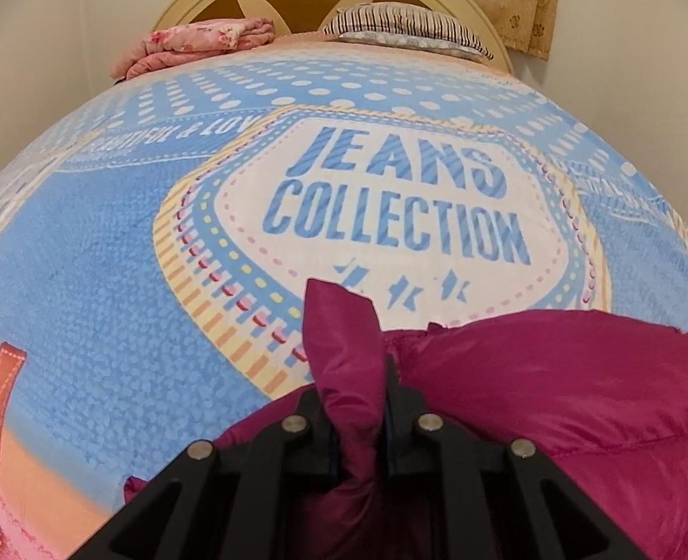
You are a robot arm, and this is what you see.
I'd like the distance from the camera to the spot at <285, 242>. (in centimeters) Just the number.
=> 15.8
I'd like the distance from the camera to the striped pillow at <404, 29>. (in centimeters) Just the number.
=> 78.3
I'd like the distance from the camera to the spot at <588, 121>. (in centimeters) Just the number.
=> 111.3
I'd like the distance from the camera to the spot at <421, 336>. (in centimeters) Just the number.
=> 12.5
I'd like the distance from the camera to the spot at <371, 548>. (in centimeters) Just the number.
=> 6.5
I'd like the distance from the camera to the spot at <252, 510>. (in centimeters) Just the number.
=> 4.6
